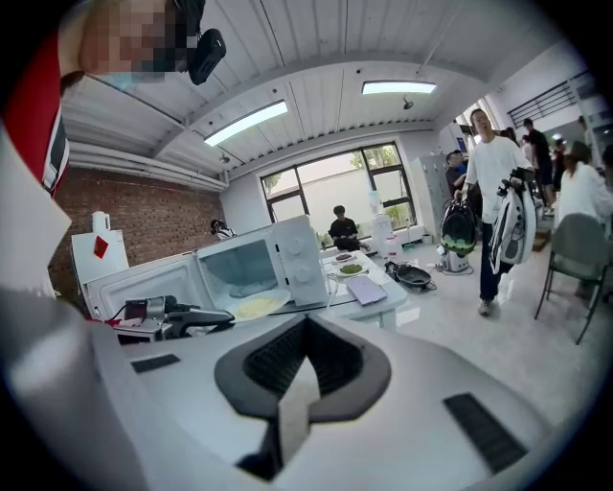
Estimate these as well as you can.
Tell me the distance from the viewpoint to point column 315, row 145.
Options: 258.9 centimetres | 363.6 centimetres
258.9 centimetres
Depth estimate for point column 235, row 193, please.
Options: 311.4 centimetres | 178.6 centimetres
311.4 centimetres
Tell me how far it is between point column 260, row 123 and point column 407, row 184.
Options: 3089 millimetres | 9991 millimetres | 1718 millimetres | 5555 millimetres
3089 millimetres
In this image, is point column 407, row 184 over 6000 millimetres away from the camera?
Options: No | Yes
No
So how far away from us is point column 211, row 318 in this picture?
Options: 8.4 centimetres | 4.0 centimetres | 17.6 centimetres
17.6 centimetres
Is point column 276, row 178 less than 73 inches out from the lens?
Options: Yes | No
No
